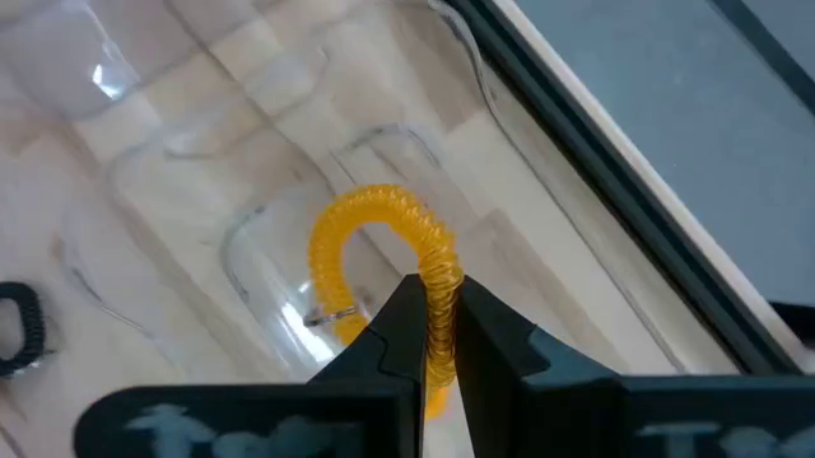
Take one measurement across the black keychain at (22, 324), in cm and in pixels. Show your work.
True size ≈ 4.9 cm
Edges: (22, 284), (22, 370)
Apparent size = 370 - 284 = 86 px
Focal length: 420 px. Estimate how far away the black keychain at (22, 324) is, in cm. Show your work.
Distance from the camera = focal length * true size / apparent size = 420 * 4.9 / 86 = 23.9 cm
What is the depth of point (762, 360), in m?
0.248
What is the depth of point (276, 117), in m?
0.259
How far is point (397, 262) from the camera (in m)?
0.253
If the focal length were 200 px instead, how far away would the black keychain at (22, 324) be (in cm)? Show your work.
Distance from the camera = focal length * true size / apparent size = 200 * 4.9 / 86 = 11.4 cm
